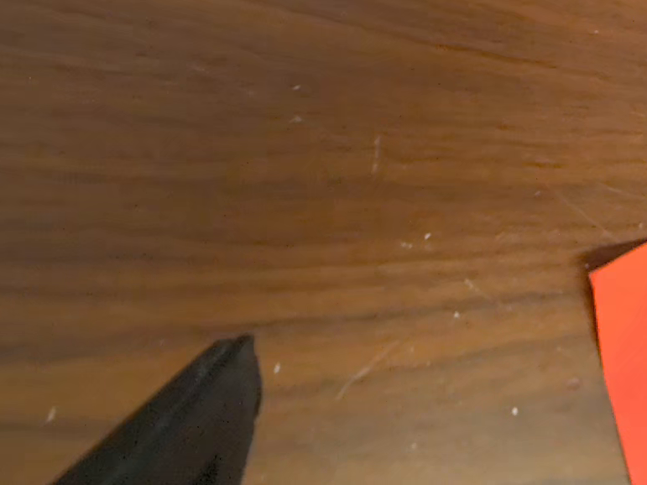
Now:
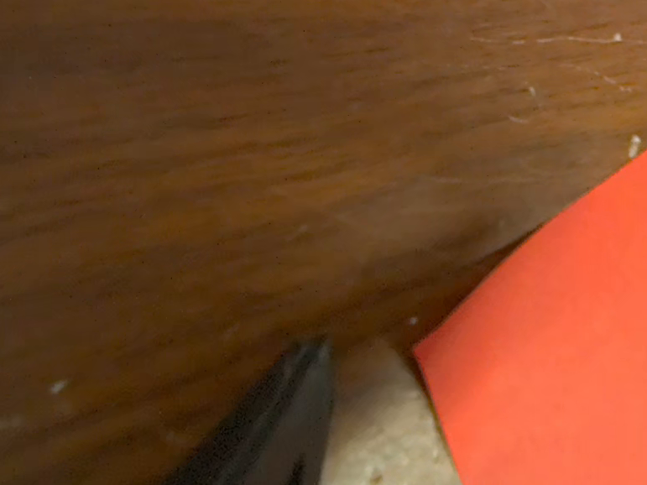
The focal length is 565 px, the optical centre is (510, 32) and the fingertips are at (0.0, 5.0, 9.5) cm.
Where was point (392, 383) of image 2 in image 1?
[568, 296]
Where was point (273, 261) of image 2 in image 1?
[522, 206]
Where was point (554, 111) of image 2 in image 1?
out of view
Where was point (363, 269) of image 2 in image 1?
[563, 226]
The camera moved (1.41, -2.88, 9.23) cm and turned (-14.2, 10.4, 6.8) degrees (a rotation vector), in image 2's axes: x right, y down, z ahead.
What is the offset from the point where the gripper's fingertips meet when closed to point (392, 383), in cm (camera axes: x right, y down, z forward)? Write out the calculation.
Match in image 1: (568, 296)
Lens distortion: small
With the camera's turn undone = (568, 296) rotated by (14.2, -10.4, -6.8) degrees = (485, 137)
Disparity in y = 137 - 383 = -246 px
Pixels from centre = 137 - 32 = 105 px
Depth = (focal length × move down - pixels from centre × move ahead) / disparity = (565 × (-2.88) - 105 × 9.23) / (-246) = (-1627.2 - 969.15) / (-246) = -2596.35 / (-246) = 10.6 cm
Right of the camera ≈ -2.2 cm
Down from the camera ≈ 6.1 cm
Offset = (right, down, depth) - fingertips = (-2.2, 6.1, 10.6) - (0.0, 5.0, 9.5) = (-2.2, 1.1, 1.1) cm
If I closed now, would that point be between the fingertips? maybe
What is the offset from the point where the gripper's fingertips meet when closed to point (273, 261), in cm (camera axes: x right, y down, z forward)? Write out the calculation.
Match in image 1: (522, 206)
Lens distortion: small
With the camera's turn undone = (522, 206) rotated by (14.2, -10.4, -6.8) degrees = (432, 65)
Disparity in y = 65 - 261 = -196 px
Pixels from centre = 65 - 32 = 33 px
Depth = (focal length × move down - pixels from centre × move ahead) / disparity = (565 × (-2.88) - 33 × 9.23) / (-196) = (-1627.2 - 304.59) / (-196) = -1931.79 / (-196) = 9.9 cm
Right of the camera ≈ -4.1 cm
Down from the camera ≈ 3.7 cm
Offset = (right, down, depth) - fingertips = (-4.1, 3.7, 9.9) - (0.0, 5.0, 9.5) = (-4.1, -1.3, 0.4) cm
If I closed now, would that point be between the fingertips? maybe
